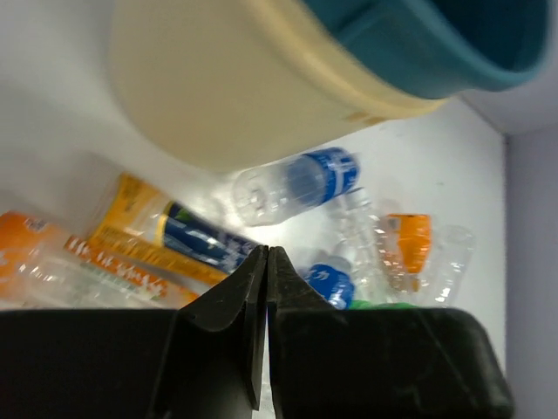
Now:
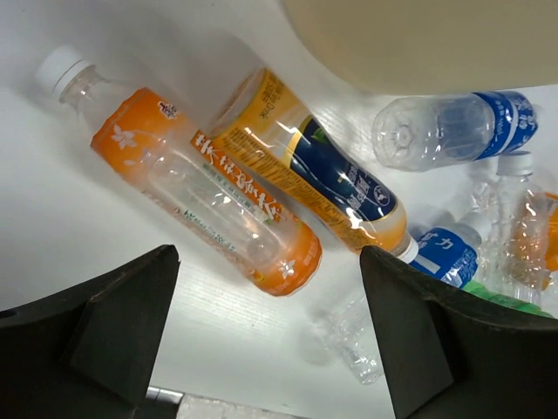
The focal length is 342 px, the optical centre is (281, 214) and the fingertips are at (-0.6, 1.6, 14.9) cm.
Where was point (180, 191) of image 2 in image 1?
[62, 293]
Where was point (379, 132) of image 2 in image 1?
[239, 200]
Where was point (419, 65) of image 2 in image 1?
[240, 146]
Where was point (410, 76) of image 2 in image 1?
[241, 155]
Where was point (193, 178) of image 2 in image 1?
[73, 278]
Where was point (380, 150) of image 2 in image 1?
[245, 214]
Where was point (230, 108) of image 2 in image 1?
[98, 210]
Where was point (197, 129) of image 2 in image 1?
[70, 235]
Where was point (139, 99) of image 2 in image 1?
[4, 222]
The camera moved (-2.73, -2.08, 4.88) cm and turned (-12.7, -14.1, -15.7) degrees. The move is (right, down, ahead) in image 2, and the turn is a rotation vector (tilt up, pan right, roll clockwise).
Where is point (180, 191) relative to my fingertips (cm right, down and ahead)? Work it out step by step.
Same point in image 1: (62, 293)
Lens distortion: small
Corrected for the turn = (62, 293) rotated by (12.7, 14.1, 15.7) degrees = (165, 168)
Disparity in y = 168 - 191 = -23 px
Pixels from centre = 168 - 214 = -46 px
Depth = (focal length · move down - pixels from centre · move ahead) / disparity = (342 · (-2.08) - (-46) · 4.88) / (-23) = (-711.36 - (-224.48)) / (-23) = -486.88 / (-23) = 21.2 cm
Right of the camera = (x - centre x) · depth / focal length = (180 - 281) · 21.2 / 342 = -6.3 cm
Down from the camera = (y - centre y) · depth / focal length = (191 - 214) · 21.2 / 342 = -1.4 cm
Offset = (right, down, depth) - fingertips = (-6.3, -1.4, 21.2) - (-0.6, 1.6, 14.9) = (-5.7, -3.0, 6.3) cm
Between the fingers? no
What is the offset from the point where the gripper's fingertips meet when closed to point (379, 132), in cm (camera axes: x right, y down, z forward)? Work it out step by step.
Same point in image 1: (239, 200)
Lens distortion: small
Corrected for the turn = (239, 200) rotated by (12.7, 14.1, 15.7) degrees = (339, 123)
Disparity in x = 339 - 379 = -40 px
Pixels from centre = 339 - 281 = 58 px
Depth = (focal length · move right - pixels from centre · move ahead) / disparity = (342 · (-2.73) - 58 · 4.88) / (-40) = (-933.66 - 283.04) / (-40) = -1216.7 / (-40) = 30.4 cm
Right of the camera = (x - centre x) · depth / focal length = (379 - 281) · 30.4 / 342 = 8.7 cm
Down from the camera = (y - centre y) · depth / focal length = (132 - 214) · 30.4 / 342 = -7.3 cm
Offset = (right, down, depth) - fingertips = (8.7, -7.3, 30.4) - (-0.6, 1.6, 14.9) = (9.3, -8.9, 15.5) cm
Between the fingers? no
